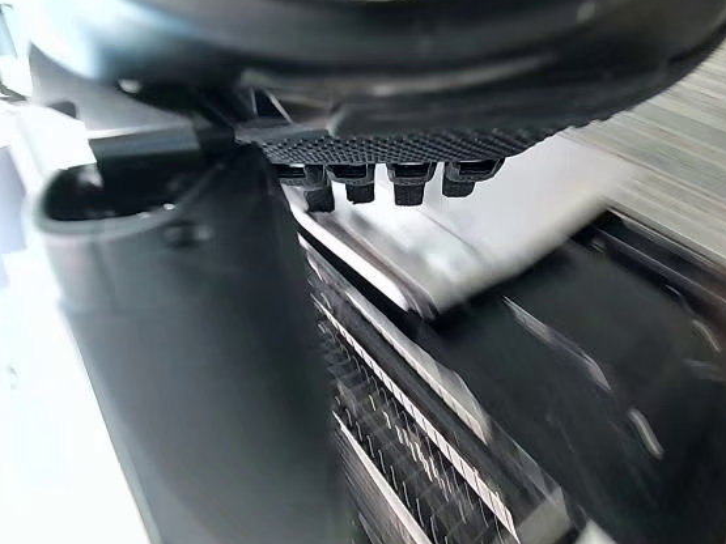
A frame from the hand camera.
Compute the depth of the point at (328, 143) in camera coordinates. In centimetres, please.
Roughly 8 cm from the viewpoint.
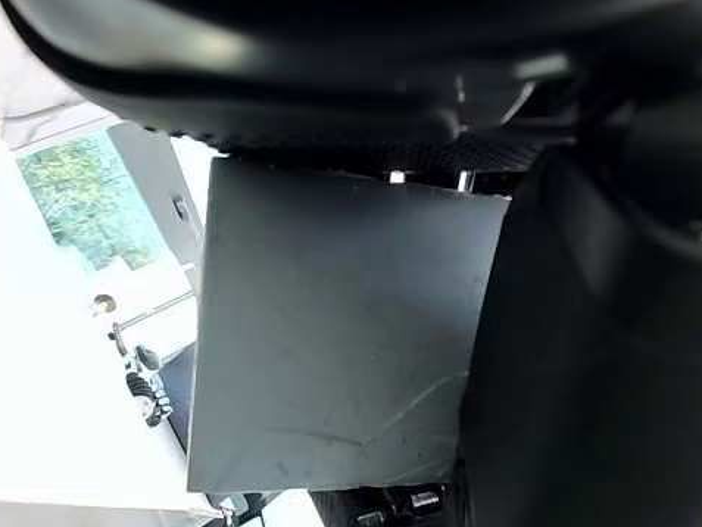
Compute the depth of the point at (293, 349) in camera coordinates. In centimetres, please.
Roughly 8 cm from the viewpoint.
